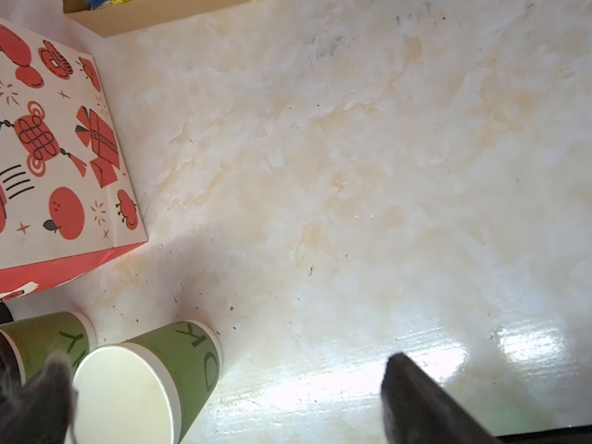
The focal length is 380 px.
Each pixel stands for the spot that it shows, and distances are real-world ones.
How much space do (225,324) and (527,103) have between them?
29.0 cm

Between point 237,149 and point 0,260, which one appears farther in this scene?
point 237,149

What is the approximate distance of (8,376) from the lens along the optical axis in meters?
0.28

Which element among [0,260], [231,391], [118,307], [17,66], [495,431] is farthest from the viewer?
[118,307]

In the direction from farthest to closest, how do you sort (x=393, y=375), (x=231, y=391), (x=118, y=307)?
(x=118, y=307)
(x=231, y=391)
(x=393, y=375)

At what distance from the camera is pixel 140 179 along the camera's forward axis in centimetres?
36.7

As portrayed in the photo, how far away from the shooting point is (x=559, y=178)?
292 millimetres

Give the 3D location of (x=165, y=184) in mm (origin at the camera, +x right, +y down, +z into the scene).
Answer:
(-132, -35, 361)

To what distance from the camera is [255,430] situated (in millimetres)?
354

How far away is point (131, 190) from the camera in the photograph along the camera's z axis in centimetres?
35.9

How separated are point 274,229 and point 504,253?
168 millimetres

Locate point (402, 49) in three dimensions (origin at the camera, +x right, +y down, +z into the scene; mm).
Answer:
(83, -130, 306)

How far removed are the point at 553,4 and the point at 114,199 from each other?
370mm

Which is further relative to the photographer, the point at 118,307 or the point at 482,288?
the point at 118,307

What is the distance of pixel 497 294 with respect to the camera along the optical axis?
30.6cm

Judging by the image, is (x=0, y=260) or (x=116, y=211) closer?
(x=0, y=260)

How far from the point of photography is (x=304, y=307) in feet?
1.11

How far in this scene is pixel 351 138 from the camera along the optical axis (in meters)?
0.32

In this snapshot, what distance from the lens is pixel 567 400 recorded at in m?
0.30

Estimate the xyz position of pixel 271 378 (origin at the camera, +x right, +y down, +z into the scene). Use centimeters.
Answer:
(-2.5, 12.4, 34.8)

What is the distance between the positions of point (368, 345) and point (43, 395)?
0.904 feet

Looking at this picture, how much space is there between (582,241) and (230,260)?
0.833 ft

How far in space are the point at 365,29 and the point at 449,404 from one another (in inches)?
11.47
